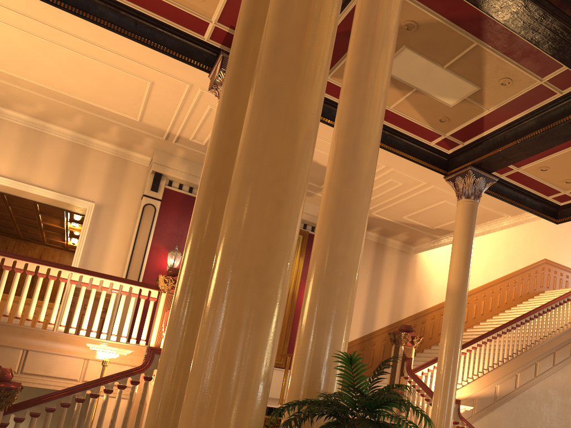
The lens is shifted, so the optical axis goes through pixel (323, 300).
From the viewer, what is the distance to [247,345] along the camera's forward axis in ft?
6.44

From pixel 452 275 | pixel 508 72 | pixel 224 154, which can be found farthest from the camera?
pixel 452 275

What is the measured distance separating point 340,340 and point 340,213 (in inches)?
33.1

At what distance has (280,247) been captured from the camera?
2.08m

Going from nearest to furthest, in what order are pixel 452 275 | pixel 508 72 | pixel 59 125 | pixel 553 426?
pixel 508 72, pixel 452 275, pixel 59 125, pixel 553 426

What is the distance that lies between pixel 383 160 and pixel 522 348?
16.5 ft

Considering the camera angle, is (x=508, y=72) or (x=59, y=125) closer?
(x=508, y=72)

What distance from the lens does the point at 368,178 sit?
3.33 metres

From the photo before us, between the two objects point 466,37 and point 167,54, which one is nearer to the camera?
point 466,37

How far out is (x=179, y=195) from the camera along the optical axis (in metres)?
10.8

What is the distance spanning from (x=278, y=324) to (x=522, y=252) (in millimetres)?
15751

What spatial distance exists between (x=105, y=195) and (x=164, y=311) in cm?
479

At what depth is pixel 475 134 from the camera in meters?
7.69

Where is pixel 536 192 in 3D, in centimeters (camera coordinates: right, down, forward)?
(405, -206, 928)

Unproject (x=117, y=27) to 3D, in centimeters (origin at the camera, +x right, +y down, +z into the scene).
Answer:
(-267, -347, 615)

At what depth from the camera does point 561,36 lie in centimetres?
511

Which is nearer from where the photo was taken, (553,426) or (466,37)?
(466,37)

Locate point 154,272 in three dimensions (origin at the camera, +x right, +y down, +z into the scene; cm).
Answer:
(-366, -60, 1043)

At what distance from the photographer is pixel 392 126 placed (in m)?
7.80

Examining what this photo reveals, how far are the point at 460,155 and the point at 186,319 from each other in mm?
6852

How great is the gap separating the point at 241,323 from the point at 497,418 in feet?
30.1

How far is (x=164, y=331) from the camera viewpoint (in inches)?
261

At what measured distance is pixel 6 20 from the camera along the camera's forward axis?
6.91 m
